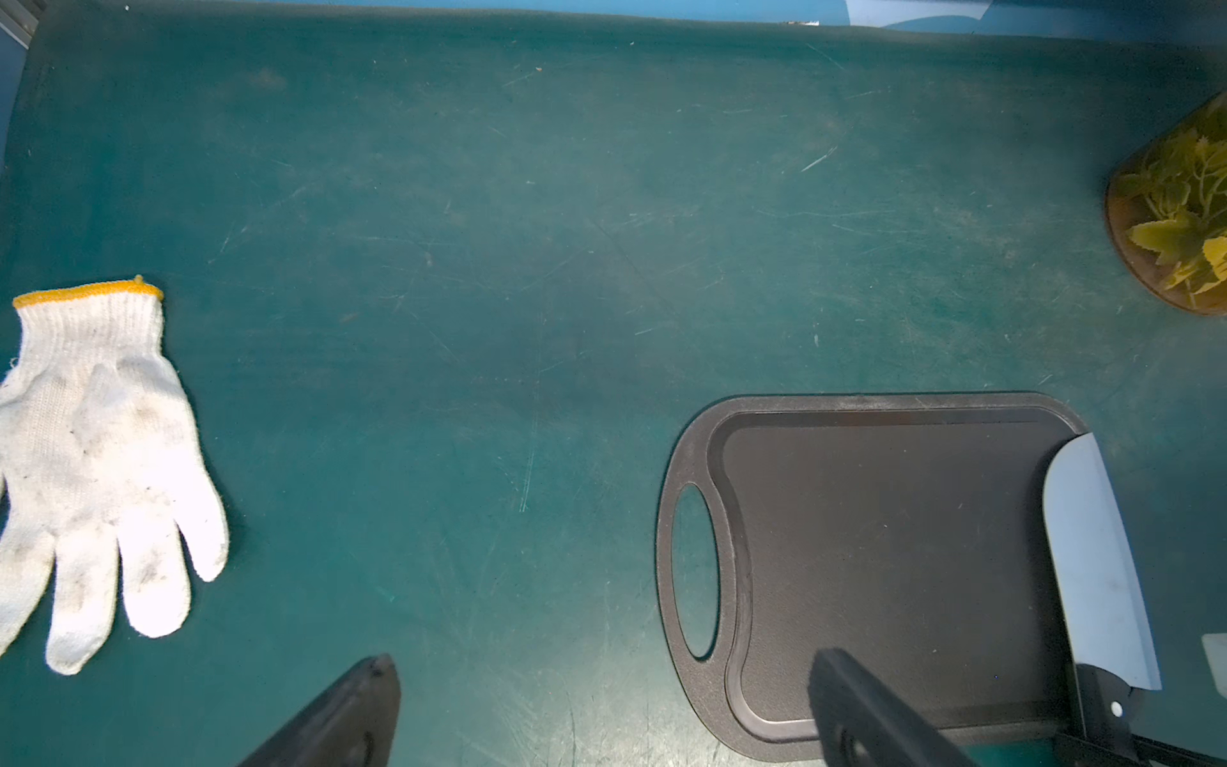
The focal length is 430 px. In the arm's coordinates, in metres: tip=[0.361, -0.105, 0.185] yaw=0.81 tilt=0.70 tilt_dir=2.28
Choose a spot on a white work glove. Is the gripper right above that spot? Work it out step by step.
White work glove: pixel (108, 483)
Where the gripper would land: (584, 561)
Error right in the image ≈ -0.271 m
Error up in the image ≈ 0.044 m
Image right, in the arm's axes = (cos(yaw), sin(yaw)) = (cos(0.81), sin(0.81)) = (0.689, 0.724)
Image up, in the arm's axes = (-sin(yaw), cos(yaw)) = (-0.724, 0.689)
Move = error right × image right + error up × image up = -0.271 × (0.689, 0.724) + 0.044 × (-0.724, 0.689) = (-0.219, -0.166) m
New position = tip + move = (0.361, -0.105) + (-0.219, -0.166) = (0.142, -0.271) m
Length of the move = √((-0.219)² + (-0.166)²) = 0.275 m
Lined up (within 0.02 m)? 0.275 ≥ 0.02, so no
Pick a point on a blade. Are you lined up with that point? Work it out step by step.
Blade: pixel (1093, 557)
Where the gripper would land: (584, 561)
Error right in the image ≈ 0.337 m
Error up in the image ≈ -0.001 m
Image right, in the arm's axes = (cos(yaw), sin(yaw)) = (cos(0.81), sin(0.81)) = (0.689, 0.724)
Image up, in the arm's axes = (-sin(yaw), cos(yaw)) = (-0.724, 0.689)
Move = error right × image right + error up × image up = 0.337 × (0.689, 0.724) + (-0.001) × (-0.724, 0.689) = (0.233, 0.243) m
New position = tip + move = (0.361, -0.105) + (0.233, 0.243) = (0.594, 0.138) m
Length of the move = √(0.233² + 0.243²) = 0.337 m
Lined up (within 0.02 m)? 0.337 ≥ 0.02, so no
